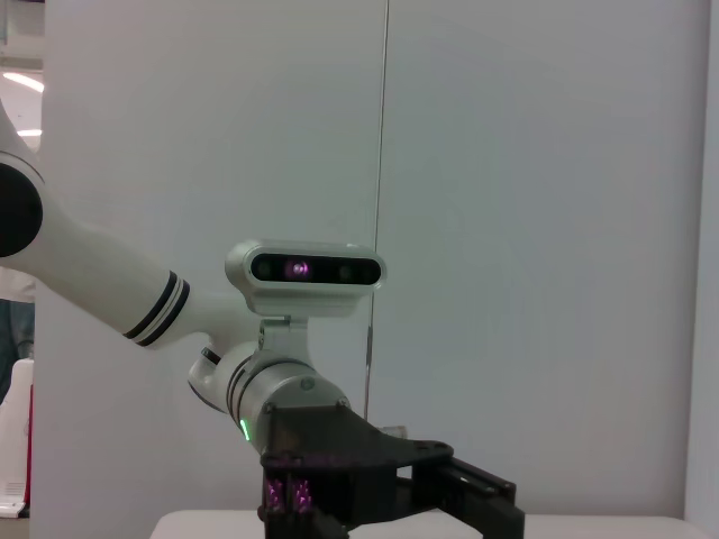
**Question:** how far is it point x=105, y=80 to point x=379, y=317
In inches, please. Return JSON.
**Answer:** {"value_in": 14.7}

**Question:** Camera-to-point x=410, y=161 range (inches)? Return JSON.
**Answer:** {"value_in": 28.8}

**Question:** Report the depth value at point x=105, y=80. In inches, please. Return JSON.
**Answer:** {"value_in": 27.6}

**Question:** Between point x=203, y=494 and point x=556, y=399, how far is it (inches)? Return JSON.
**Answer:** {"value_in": 15.8}

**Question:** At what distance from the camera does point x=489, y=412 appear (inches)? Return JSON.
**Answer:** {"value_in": 29.9}

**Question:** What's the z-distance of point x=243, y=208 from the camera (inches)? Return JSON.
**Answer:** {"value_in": 28.3}

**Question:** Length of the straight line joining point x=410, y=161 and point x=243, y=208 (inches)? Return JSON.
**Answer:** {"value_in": 7.3}

